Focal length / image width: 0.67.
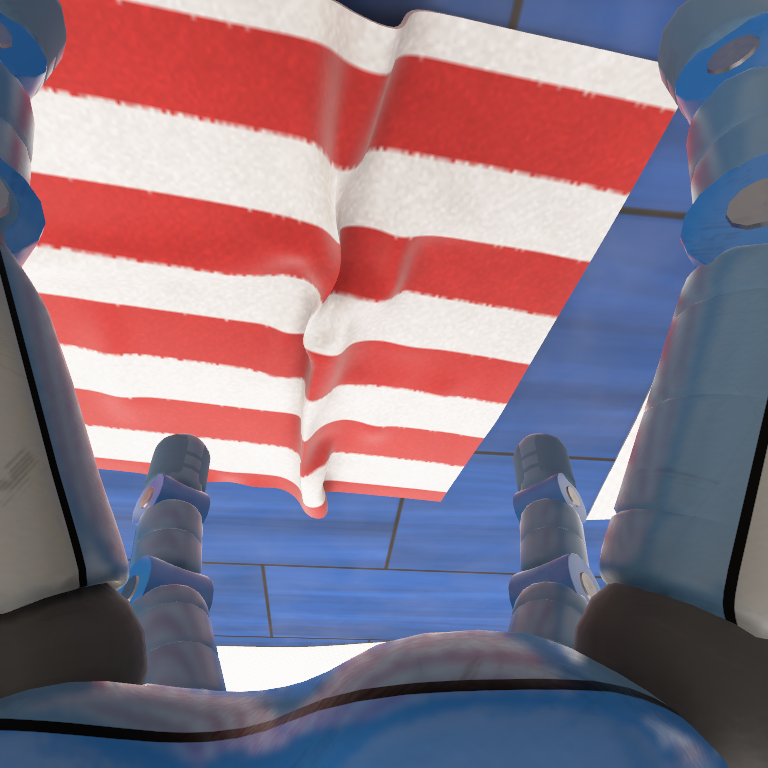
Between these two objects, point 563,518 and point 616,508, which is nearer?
point 616,508

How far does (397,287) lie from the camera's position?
18.2 centimetres

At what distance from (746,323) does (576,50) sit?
11.8 cm

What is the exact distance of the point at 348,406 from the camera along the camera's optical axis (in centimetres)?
23.2

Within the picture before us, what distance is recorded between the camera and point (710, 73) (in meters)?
0.08

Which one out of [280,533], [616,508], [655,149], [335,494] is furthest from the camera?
[280,533]

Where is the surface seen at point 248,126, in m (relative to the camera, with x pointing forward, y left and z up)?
(0.149, 0.039, 0.074)

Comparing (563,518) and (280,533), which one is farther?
(280,533)

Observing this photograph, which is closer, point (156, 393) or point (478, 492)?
point (156, 393)

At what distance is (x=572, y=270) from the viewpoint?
184 millimetres

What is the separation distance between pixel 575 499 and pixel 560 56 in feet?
0.41

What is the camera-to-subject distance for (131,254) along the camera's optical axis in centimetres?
17.4

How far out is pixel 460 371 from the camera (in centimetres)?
21.8

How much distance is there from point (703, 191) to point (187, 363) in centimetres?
19.2

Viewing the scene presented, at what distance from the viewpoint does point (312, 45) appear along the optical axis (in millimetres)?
134

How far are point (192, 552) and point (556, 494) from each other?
0.341 feet

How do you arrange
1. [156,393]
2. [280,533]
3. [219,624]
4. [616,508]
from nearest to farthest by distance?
[616,508], [156,393], [280,533], [219,624]

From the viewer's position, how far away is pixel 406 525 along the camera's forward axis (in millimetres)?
308

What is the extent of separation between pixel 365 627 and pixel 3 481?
0.42 m

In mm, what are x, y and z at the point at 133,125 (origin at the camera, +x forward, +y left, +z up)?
(149, 71, 74)

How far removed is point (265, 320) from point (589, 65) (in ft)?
0.43

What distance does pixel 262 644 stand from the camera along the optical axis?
444 millimetres

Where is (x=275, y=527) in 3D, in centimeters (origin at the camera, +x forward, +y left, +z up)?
(30.8, 6.4, -8.5)
